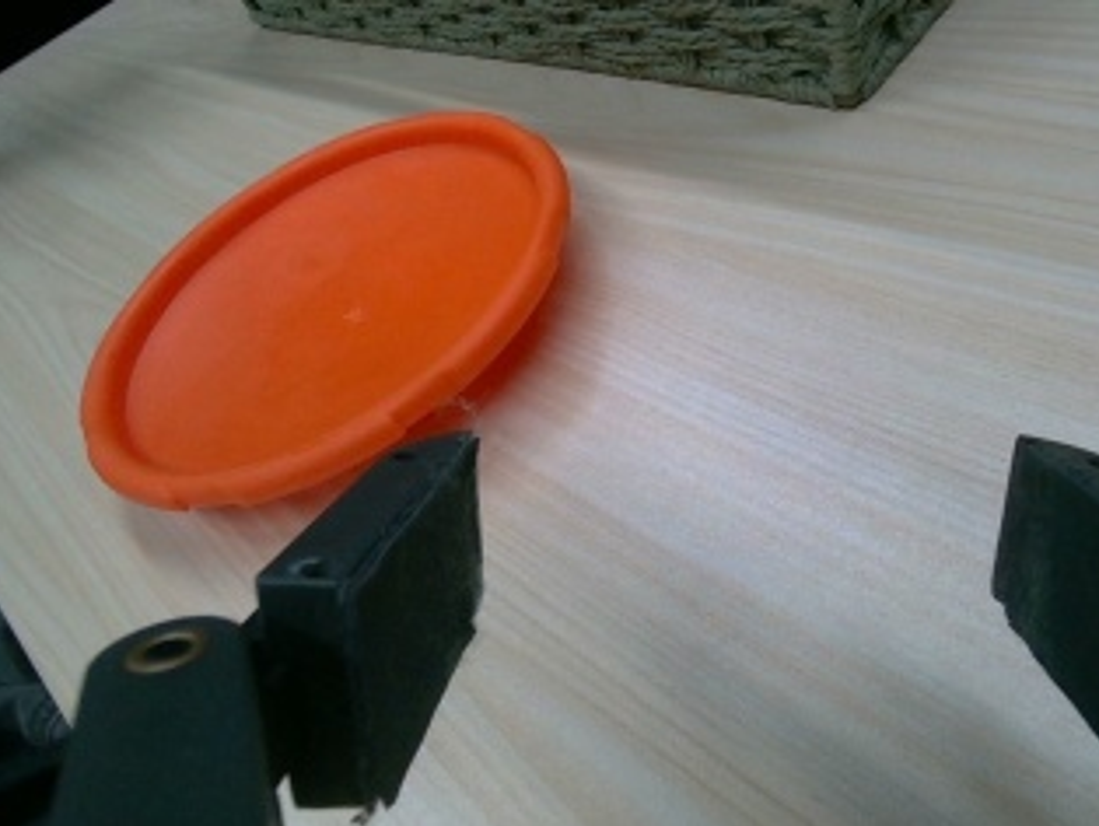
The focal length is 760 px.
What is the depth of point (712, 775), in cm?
12.9
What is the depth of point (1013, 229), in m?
0.181
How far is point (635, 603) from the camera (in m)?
0.152
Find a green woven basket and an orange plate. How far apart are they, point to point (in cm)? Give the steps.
Green woven basket: pixel (803, 50), depth ≈ 22.0 cm
Orange plate: pixel (348, 288), depth ≈ 23.8 cm
Offset in the image plane ≈ 15.4 cm
Depth offset = 23.8 − 22.0 = 1.8 cm
Straight-line distance = √(offset in the image plane² + depth offset²) = √(15.4² + 1.8²) = 15.5 cm
